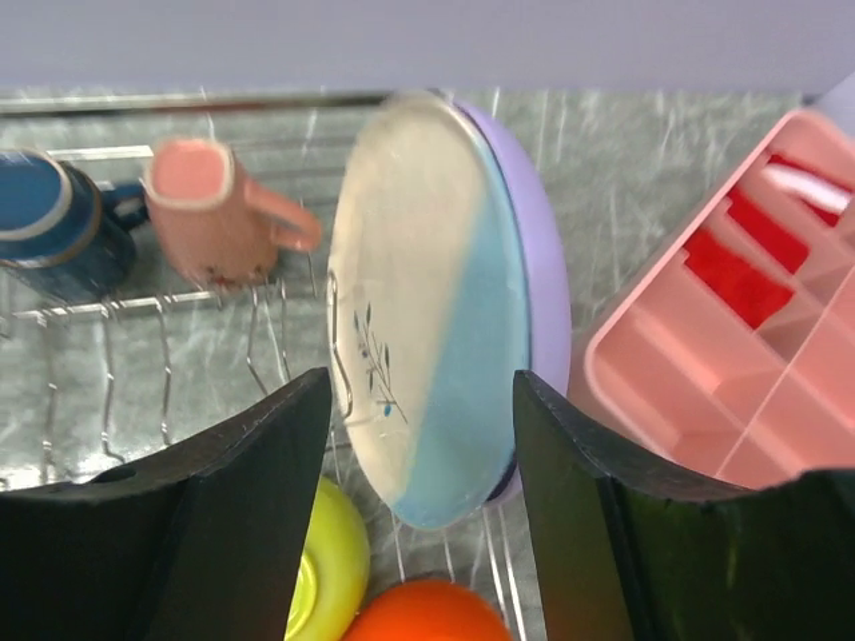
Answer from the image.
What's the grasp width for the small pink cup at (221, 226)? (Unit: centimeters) Roughly 10 cm
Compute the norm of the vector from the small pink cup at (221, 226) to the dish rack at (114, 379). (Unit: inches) Roughly 6 in
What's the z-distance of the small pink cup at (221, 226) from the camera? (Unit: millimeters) Roughly 279 mm
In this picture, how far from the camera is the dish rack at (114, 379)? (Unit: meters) Roughly 0.34 m
